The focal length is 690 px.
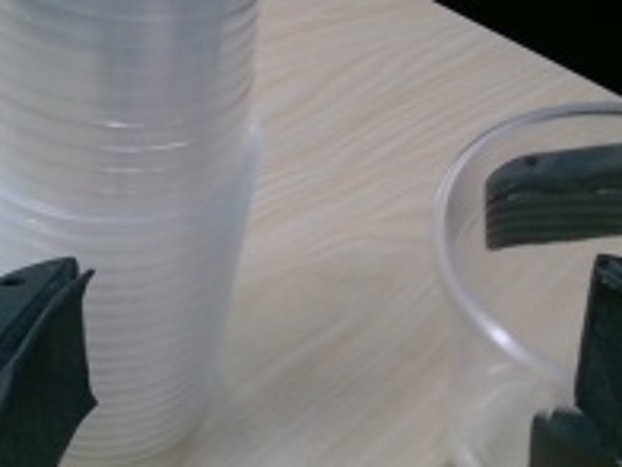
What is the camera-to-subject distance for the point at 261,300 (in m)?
0.258

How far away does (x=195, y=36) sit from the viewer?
129 millimetres

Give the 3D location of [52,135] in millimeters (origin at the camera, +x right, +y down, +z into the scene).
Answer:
(-49, -19, 129)

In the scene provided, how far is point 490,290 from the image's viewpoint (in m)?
0.178

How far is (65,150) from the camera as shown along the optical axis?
13.0 centimetres

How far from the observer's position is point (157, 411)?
0.614ft

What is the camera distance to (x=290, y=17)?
0.466 meters

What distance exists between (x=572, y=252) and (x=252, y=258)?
0.135 m

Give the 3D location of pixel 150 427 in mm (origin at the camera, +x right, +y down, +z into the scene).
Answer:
(-45, 54, 190)

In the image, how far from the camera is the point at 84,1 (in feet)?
0.379

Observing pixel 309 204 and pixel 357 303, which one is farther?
pixel 309 204

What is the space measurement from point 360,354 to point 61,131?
150mm

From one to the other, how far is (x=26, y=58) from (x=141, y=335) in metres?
0.071

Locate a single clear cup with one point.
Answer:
(547,335)

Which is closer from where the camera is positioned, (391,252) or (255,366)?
(255,366)

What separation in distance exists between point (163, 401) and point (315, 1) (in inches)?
14.81

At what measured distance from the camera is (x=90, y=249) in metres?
0.141

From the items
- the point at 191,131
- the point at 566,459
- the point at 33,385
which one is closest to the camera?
the point at 33,385
